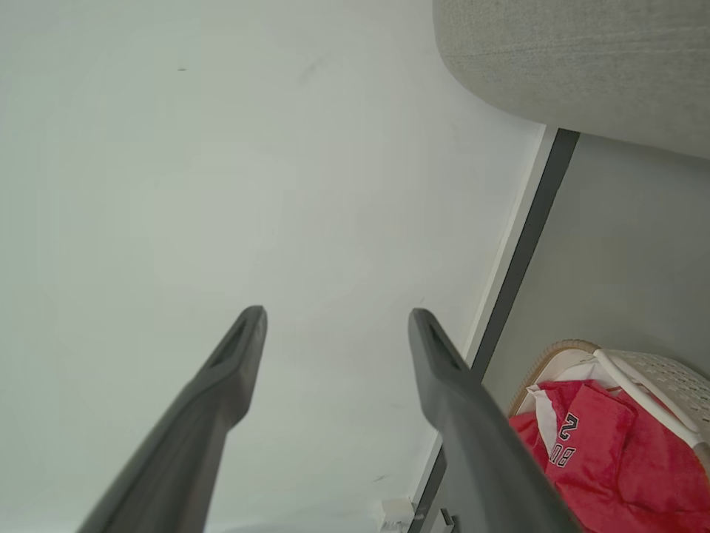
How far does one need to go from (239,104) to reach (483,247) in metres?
0.461

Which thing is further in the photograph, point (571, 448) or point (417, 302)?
point (417, 302)

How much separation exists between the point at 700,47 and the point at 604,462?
380 millimetres

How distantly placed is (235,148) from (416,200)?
286 millimetres

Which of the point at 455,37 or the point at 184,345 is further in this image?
the point at 184,345

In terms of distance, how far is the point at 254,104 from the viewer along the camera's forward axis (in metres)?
0.495

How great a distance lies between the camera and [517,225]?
0.644m

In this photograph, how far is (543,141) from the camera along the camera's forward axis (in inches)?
23.18

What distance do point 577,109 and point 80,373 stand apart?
80.2 centimetres

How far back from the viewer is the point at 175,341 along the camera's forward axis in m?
0.626

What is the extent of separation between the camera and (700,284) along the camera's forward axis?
41.4 cm

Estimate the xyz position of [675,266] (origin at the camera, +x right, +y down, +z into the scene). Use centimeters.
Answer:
(39.4, 0.0, 44.3)

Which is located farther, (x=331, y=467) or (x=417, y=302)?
(x=331, y=467)

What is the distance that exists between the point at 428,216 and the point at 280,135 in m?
0.267

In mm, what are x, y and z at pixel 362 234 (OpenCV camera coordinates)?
(12, -53, 607)

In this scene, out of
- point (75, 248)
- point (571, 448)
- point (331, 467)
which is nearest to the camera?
point (571, 448)

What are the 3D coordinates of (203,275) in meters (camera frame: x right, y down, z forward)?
(-0.249, 0.014, 0.584)

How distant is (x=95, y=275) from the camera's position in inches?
21.56

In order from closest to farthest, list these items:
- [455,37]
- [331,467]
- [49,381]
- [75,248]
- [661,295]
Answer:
1. [455,37]
2. [661,295]
3. [75,248]
4. [49,381]
5. [331,467]

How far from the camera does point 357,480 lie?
2.970 ft

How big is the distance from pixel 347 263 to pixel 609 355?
39.0 cm

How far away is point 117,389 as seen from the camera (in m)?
0.645

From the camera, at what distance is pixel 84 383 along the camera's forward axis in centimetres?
62.6
